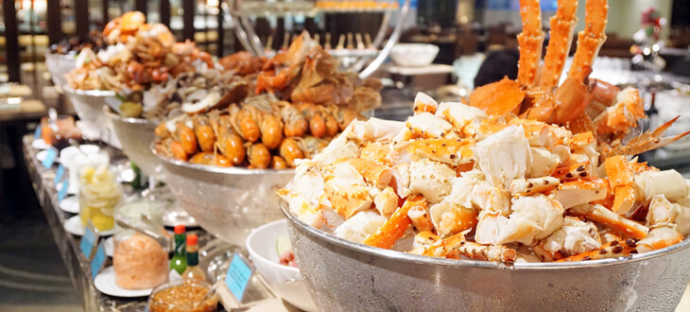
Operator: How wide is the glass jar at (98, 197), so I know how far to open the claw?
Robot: 0.09 m wide.
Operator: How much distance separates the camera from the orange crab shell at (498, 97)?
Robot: The camera is 1.42 m from the orange crab shell at (498, 97).
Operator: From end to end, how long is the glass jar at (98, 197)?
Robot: It comes to about 0.14 m.
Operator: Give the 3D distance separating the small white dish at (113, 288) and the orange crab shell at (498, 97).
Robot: Looks like 0.83 m.
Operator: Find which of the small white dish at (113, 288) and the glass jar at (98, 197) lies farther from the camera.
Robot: The glass jar lies farther out.
